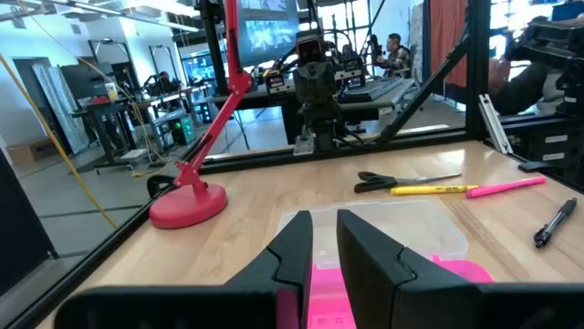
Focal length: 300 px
**how far till the fingertips are even with the black pen @ (542,237)
A: 43.0 cm
B: 89.8 cm
C: 20.6 cm**
C

**up or down in the picture so the gripper points at the black pen @ (542,237)
A: down
B: up**
A

**Does the black pen @ (542,237) sit on the left-hand side of the gripper in this picture?
A: Yes
B: No**
B

